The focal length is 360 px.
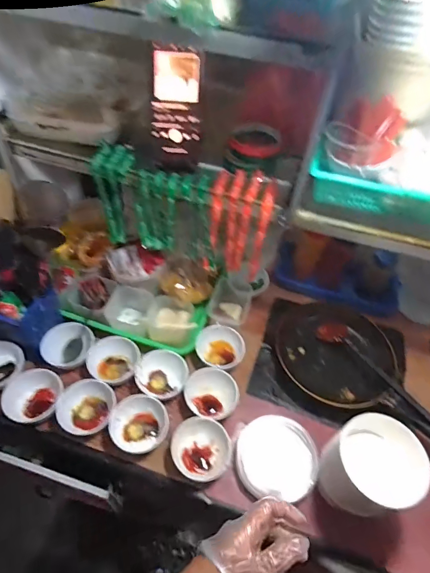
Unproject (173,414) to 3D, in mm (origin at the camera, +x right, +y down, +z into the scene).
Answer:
(-78, 237, 664)

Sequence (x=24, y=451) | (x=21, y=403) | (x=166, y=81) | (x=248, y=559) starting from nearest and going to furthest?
(x=248, y=559) → (x=166, y=81) → (x=21, y=403) → (x=24, y=451)

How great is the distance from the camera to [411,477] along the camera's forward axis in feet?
1.45

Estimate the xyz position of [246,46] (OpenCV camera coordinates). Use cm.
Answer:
(3.4, -25.9, 38.6)

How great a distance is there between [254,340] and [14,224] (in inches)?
19.43

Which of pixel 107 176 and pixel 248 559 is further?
pixel 107 176

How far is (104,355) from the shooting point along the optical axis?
28.05 inches

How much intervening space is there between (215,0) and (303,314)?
60.1cm

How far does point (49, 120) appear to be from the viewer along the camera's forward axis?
563mm

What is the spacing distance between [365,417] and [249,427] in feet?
0.71

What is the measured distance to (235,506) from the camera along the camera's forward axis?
1.883 feet

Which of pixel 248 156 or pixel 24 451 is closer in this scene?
pixel 248 156

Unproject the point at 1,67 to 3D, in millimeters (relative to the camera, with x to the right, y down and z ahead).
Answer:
(-324, -331, 541)

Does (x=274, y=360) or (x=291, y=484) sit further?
(x=274, y=360)

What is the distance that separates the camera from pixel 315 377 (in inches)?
28.72

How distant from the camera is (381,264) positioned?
843mm

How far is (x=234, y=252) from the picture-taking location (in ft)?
1.94

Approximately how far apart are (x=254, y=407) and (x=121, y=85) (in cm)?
59.7

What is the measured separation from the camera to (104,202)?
60.2 centimetres

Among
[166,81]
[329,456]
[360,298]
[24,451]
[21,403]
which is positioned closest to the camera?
[166,81]

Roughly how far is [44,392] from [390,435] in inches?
23.04

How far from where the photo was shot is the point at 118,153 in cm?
57.1

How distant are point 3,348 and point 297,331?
1.969 feet
